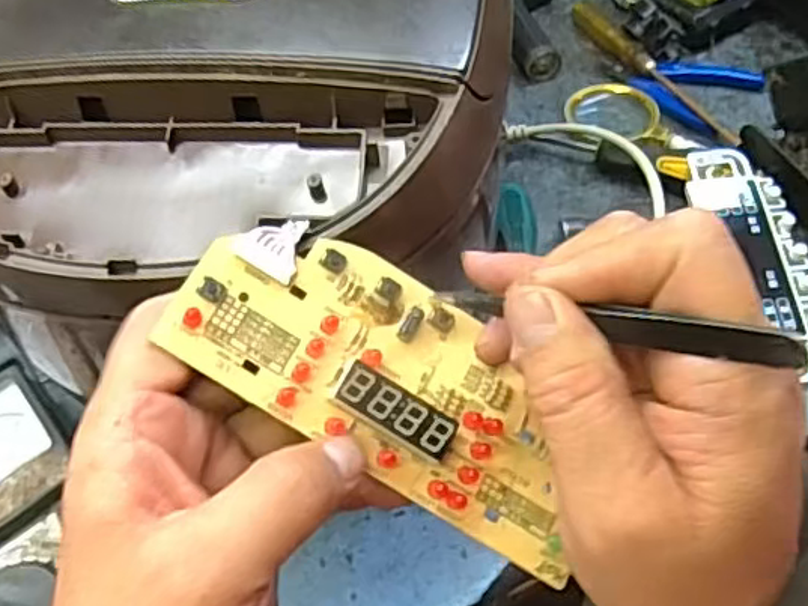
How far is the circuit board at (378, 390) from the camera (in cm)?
28.1
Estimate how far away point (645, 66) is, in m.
0.662
